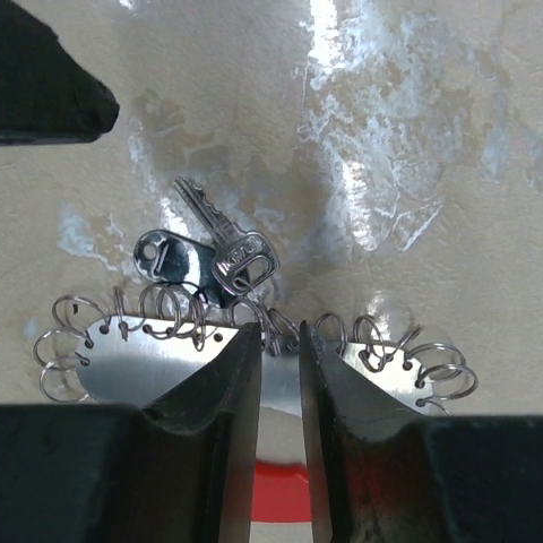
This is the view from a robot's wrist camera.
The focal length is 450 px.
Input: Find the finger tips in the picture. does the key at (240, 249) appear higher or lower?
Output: In the picture, the key at (240, 249) appears higher than the finger tips.
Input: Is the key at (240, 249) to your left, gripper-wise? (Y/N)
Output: Y.
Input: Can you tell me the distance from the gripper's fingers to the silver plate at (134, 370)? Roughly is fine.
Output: Looks like 3 inches.
